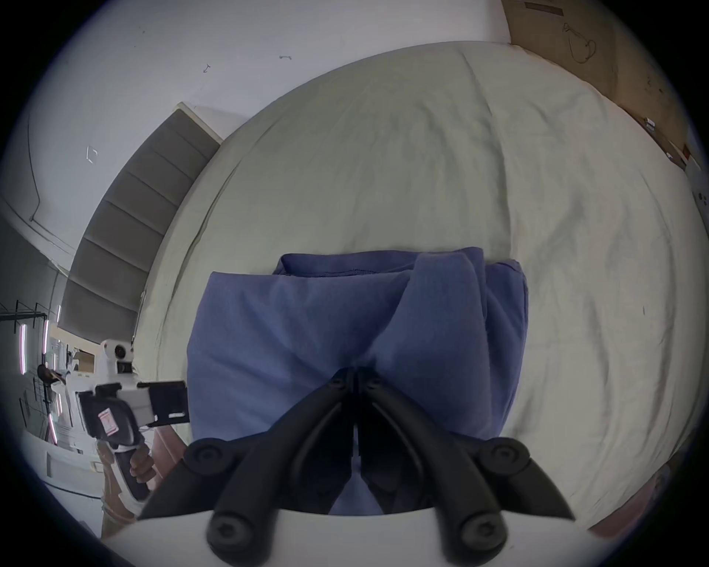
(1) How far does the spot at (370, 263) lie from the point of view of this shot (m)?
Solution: 0.144m.
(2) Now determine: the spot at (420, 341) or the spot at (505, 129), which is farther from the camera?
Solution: The spot at (505, 129).
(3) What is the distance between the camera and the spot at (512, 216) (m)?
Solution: 0.112m.
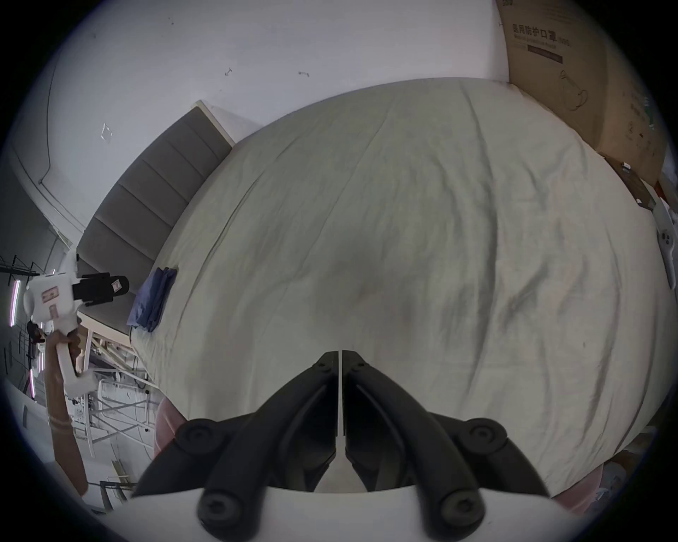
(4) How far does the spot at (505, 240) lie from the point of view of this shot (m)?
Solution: 0.169m.
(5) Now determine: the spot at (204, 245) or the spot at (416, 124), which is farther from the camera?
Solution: The spot at (204, 245).
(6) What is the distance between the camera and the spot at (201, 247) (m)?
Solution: 0.411m.
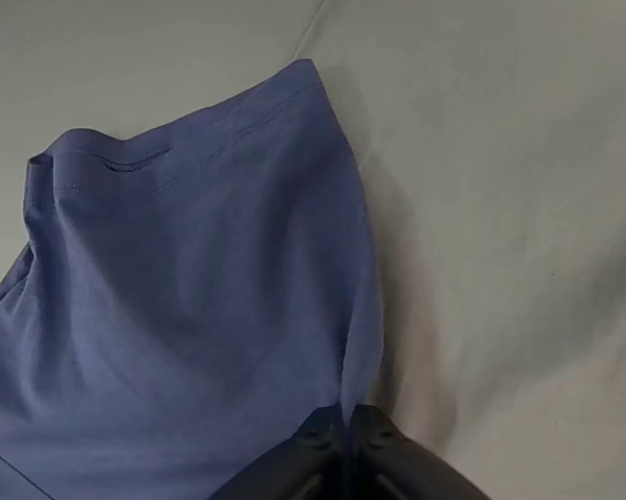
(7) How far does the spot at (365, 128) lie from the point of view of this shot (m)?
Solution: 0.158m.
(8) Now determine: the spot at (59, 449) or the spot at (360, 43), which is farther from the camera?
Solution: The spot at (360, 43).
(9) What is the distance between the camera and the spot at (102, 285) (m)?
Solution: 0.144m.
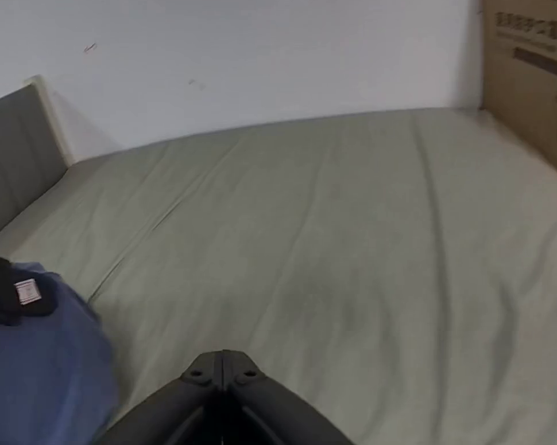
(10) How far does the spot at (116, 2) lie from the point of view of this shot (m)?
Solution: 0.774m.
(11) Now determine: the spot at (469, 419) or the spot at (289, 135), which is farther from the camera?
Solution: The spot at (289, 135).
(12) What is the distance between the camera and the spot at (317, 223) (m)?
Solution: 0.520m.
